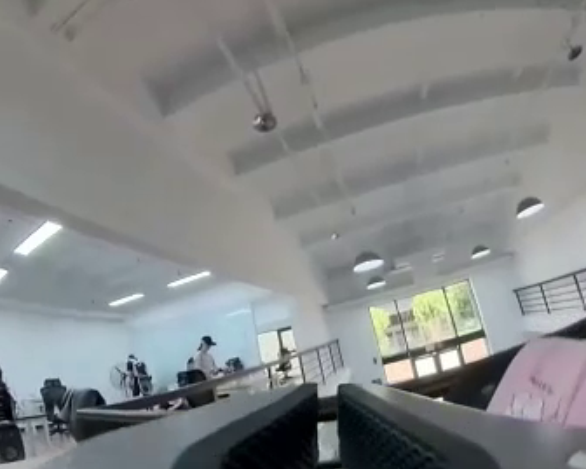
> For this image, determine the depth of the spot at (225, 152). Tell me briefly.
I'd say 12.5 feet.
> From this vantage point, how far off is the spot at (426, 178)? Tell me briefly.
Maybe 15.9 feet.
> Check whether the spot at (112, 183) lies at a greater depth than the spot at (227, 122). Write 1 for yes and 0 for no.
0
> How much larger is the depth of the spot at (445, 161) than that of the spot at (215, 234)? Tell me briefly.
Something like 3.3 feet.
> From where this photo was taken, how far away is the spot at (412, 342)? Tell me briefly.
Roughly 22.3 feet from the viewpoint.
